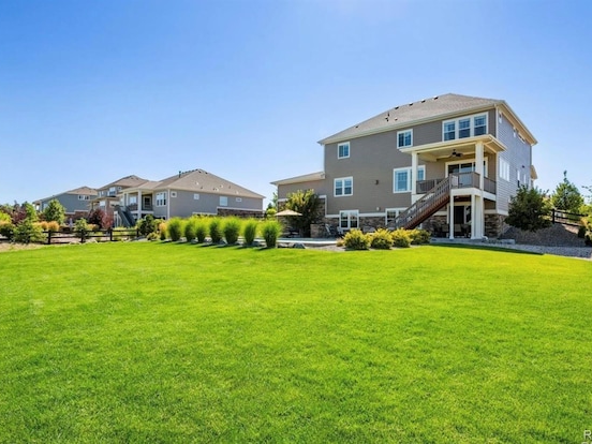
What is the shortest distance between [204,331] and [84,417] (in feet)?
5.91

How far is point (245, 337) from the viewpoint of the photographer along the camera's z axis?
4.30 metres

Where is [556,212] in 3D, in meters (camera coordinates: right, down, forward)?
(19.20, -0.67, 24.06)

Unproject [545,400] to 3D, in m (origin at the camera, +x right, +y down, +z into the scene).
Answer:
(2.10, 1.50, 2.75)

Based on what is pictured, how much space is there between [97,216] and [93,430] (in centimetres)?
3791

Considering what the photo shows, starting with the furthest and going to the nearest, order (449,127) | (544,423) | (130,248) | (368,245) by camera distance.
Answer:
(449,127)
(130,248)
(368,245)
(544,423)

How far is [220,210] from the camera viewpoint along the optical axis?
4165 cm

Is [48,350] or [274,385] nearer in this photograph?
[274,385]

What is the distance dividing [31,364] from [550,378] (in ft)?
17.4

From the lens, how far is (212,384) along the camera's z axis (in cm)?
322

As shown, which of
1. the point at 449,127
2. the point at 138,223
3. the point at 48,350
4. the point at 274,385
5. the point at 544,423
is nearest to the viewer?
the point at 544,423

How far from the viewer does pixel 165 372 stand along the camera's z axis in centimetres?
348

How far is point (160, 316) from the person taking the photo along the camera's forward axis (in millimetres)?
5253

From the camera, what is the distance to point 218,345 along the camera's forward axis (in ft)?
13.4

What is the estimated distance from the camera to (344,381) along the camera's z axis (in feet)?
10.4

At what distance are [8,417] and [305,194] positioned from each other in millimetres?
24686

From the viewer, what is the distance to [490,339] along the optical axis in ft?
13.0

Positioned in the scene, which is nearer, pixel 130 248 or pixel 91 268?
pixel 91 268

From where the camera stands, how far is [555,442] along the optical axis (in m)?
2.29

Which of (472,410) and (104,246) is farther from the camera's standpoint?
(104,246)

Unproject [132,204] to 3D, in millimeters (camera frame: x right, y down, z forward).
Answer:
(-20464, -2222, 43222)

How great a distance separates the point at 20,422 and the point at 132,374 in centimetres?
87

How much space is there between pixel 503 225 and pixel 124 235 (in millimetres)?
26276
